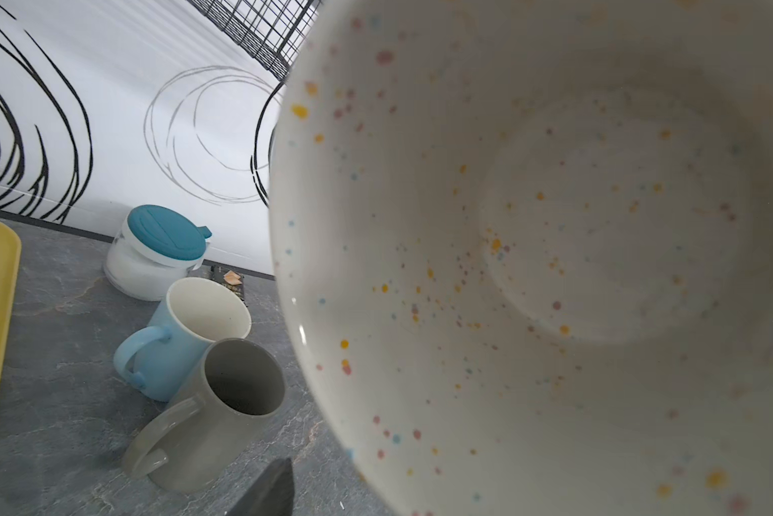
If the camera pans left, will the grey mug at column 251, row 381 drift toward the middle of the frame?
yes
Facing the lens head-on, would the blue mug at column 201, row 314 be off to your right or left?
right
